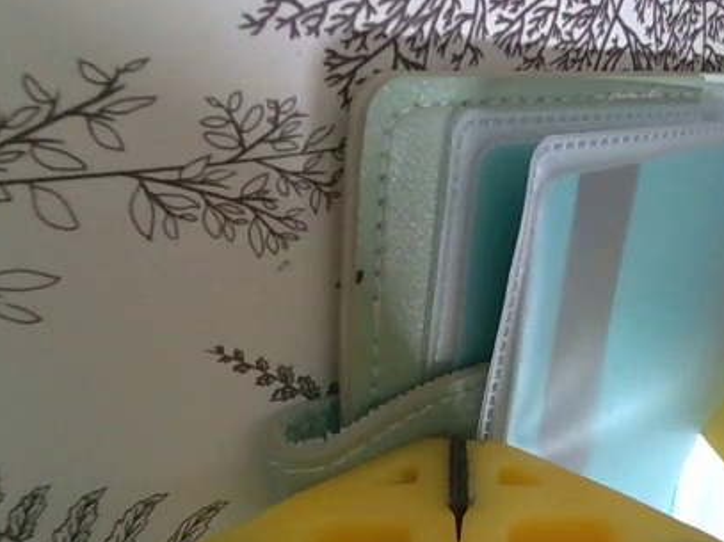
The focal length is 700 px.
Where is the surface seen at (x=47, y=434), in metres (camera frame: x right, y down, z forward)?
(-0.032, 0.017, 0.077)

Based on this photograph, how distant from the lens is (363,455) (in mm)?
89

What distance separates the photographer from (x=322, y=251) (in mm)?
83

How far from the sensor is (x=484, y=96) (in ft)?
0.27

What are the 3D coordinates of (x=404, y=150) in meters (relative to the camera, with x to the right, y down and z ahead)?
(0.005, -0.014, 0.079)

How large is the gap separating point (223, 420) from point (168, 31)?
0.146 feet

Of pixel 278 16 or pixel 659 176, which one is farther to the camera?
pixel 659 176

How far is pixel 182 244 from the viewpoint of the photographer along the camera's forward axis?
0.246ft

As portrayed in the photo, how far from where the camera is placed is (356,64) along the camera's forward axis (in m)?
0.08

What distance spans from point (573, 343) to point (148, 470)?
5.6 cm

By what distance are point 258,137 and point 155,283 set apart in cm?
1.9

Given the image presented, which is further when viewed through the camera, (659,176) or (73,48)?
(659,176)

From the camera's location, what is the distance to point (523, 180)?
86mm

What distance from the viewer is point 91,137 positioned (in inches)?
2.65

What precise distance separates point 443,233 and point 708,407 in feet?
0.22

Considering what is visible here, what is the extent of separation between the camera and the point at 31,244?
0.225 feet

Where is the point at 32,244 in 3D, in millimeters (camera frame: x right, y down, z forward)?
(-31, -3, 69)

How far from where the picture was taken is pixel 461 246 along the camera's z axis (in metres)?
0.09

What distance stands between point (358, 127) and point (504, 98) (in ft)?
0.07

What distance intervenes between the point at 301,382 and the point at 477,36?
4.8cm
